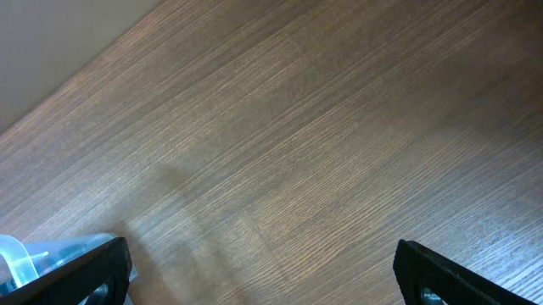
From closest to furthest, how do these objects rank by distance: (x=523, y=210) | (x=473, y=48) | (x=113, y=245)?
(x=113, y=245)
(x=523, y=210)
(x=473, y=48)

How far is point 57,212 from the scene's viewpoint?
35.4 cm

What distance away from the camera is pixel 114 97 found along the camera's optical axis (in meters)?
0.361

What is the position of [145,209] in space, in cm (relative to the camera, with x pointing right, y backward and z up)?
(-15.3, -34.1, -7.2)

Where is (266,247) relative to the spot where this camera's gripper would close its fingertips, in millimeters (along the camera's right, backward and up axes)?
(-2, -225, -77)

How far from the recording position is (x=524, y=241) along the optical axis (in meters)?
0.290

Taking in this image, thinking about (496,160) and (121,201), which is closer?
(496,160)

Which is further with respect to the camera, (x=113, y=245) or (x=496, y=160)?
(x=496, y=160)

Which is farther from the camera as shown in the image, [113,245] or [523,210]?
[523,210]

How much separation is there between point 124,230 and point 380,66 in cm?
37.2

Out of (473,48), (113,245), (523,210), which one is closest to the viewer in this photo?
(113,245)

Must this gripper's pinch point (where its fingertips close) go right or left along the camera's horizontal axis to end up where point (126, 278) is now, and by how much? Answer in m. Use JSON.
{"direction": "left", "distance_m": 0.049}

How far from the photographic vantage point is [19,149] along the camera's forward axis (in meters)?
0.369

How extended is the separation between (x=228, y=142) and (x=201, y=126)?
4.1 cm

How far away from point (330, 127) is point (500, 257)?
227 millimetres

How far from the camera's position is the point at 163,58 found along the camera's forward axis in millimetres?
359

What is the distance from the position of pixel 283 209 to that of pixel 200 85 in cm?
18.6

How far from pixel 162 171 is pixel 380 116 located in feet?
0.893

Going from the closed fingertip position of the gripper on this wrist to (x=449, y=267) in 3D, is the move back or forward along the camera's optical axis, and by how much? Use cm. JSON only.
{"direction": "back", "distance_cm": 2.4}

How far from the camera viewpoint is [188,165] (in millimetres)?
340

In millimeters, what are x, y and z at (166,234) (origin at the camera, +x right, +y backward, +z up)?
(-125, -335, -101)

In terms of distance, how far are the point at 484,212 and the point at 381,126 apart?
0.143 m

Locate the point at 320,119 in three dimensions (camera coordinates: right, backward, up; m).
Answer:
(0.061, -0.328, 0.039)

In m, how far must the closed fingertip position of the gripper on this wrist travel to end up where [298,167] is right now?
0.233

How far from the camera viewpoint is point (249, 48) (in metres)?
0.347

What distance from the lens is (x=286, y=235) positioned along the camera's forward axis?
0.318 m

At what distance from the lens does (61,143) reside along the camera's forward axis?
0.363 meters
